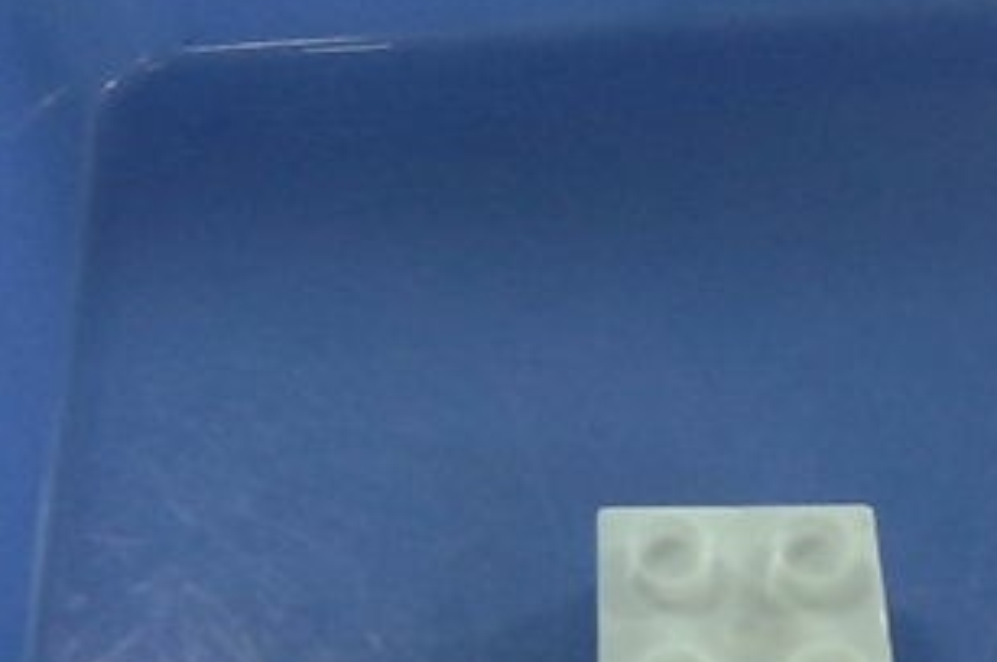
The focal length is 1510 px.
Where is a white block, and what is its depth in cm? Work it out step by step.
Location: (745, 657)
Opposite edges: (599, 642), (888, 642)
Size in pixels = 888 - 599 = 289 px
Physical size ≈ 3.2 cm
Distance from the camera = focal length × physical size / size in pixels = 1510 × 3.2 / 289 = 16.7 cm
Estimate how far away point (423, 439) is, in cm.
20.4
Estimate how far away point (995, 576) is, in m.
0.193
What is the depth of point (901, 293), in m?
0.219
